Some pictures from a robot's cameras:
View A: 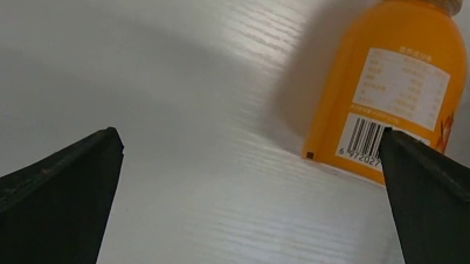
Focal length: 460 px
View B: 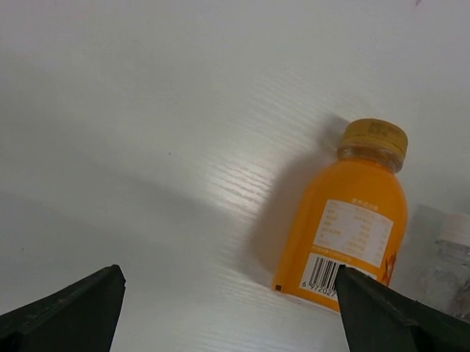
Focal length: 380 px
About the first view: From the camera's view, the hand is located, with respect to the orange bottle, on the left.
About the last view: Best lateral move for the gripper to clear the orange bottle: left.
